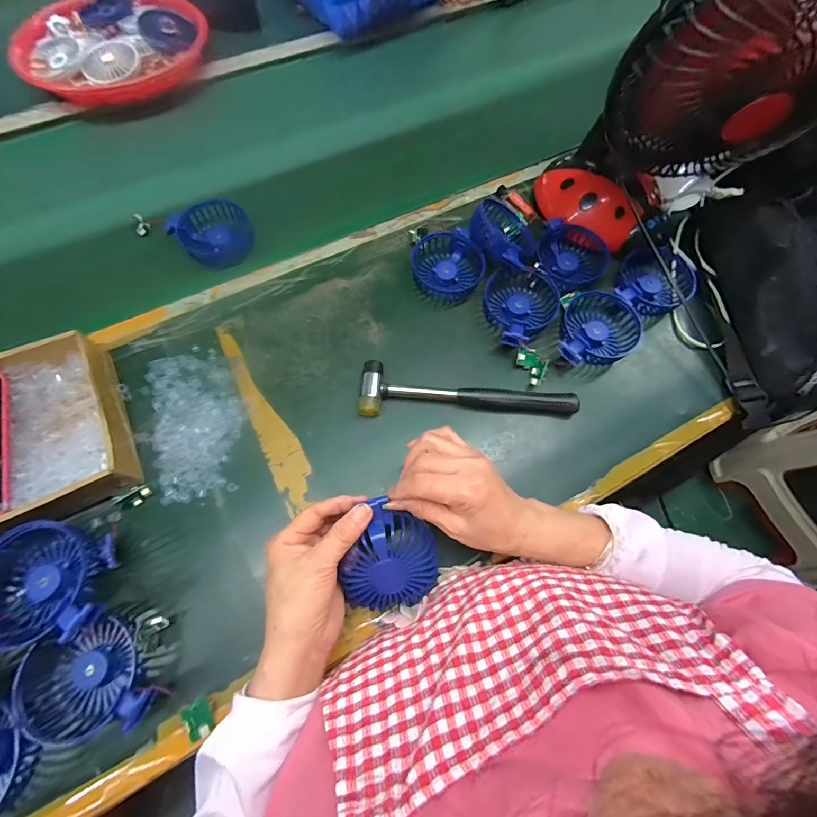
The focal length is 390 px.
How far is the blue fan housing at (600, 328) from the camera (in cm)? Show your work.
Edges: (559, 328), (642, 328)
Physical span across the view ≈ 10.3 cm
Span in pixels = 642 − 559 = 83 px
Depth = focal length × physical span ÷ span in pixels = 390 × 10.3 ÷ 83 = 48.4 cm
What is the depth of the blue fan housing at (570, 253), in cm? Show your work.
Edges: (563, 222), (563, 294)
Physical span across the view ≈ 9.4 cm
Span in pixels = 294 − 222 = 72 px
Depth = focal length × physical span ÷ span in pixels = 390 × 9.4 ÷ 72 = 50.9 cm
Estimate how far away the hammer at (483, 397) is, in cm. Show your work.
Edges: (358, 400), (580, 400)
Physical span across the view ≈ 25.4 cm
Span in pixels = 580 − 358 = 222 px
Depth = focal length × physical span ÷ span in pixels = 390 × 25.4 ÷ 222 = 44.6 cm
